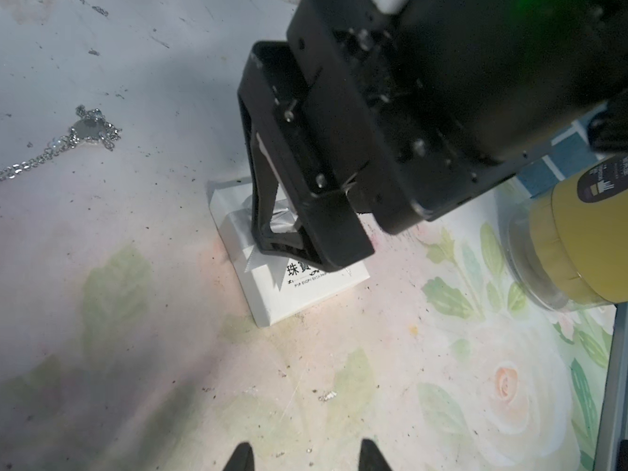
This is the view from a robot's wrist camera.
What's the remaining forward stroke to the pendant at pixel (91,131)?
11.4 cm
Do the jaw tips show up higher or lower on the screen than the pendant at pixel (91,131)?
Lower
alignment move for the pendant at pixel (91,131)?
Left: 11.1 cm, up: 7.3 cm
